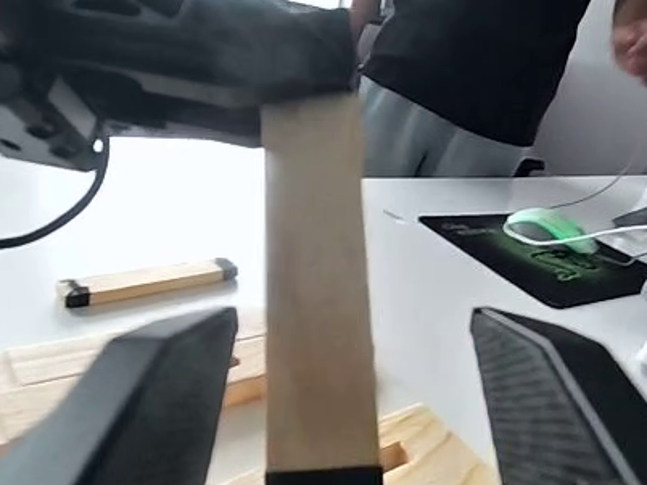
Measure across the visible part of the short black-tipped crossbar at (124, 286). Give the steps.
Actual span ≈ 13.3 cm
Edges: (60, 296), (237, 271)
Apparent span = √((237 - 60)² + (296 - 271)²) = 179 px
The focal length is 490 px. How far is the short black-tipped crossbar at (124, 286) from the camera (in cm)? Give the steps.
Depth = focal length × actual span / apparent span = 490 × 13.3 / 179 = 36.4 cm
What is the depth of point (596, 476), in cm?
6.1
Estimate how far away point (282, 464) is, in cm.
9.9
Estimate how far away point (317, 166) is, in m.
0.118
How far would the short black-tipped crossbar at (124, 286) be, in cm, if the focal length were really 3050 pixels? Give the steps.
Depth = focal length × actual span / apparent span = 3050 × 13.3 / 179 = 226.6 cm
